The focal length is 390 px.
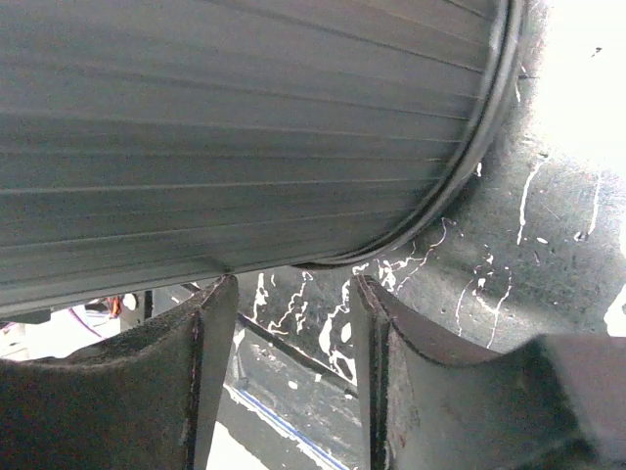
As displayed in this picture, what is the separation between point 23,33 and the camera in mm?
69

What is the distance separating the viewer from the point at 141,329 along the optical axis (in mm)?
90

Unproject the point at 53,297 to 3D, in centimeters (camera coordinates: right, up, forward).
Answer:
(-7.4, -1.7, 10.8)

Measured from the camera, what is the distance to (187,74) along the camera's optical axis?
0.09 m

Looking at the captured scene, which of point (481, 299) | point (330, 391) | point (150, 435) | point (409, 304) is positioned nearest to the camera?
point (150, 435)

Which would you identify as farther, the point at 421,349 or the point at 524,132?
the point at 524,132

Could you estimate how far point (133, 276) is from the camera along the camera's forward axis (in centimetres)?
11.8

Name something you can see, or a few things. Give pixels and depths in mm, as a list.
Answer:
- ribbed wall (245, 118): 102 mm

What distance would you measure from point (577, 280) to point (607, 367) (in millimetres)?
176

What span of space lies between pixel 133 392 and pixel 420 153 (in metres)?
0.12

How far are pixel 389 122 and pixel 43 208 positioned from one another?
0.10 m

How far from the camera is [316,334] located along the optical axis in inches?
10.88

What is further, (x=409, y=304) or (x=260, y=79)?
(x=409, y=304)

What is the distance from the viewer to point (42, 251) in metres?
0.10

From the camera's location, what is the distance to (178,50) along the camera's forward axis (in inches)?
3.31

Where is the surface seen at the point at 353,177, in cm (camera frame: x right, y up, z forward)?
(1.4, 2.2, 13.7)

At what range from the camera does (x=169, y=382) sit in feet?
0.27

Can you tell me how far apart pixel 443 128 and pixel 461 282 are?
0.10 m
